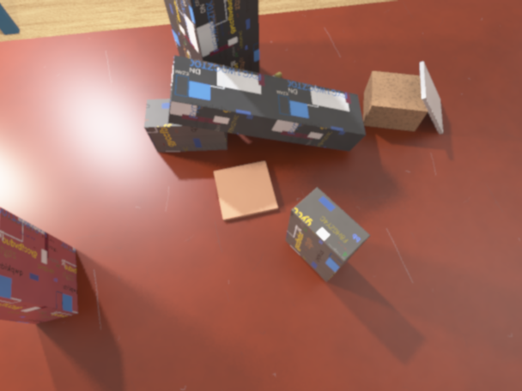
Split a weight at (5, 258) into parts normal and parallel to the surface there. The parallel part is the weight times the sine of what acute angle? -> 90 deg
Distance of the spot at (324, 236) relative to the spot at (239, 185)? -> 17.0 cm
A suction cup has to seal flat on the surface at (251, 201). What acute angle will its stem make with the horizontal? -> 90 deg
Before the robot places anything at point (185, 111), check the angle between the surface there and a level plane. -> 90 deg
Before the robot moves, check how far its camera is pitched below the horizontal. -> 65 deg
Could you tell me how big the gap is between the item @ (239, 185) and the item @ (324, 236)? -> 3.8 cm
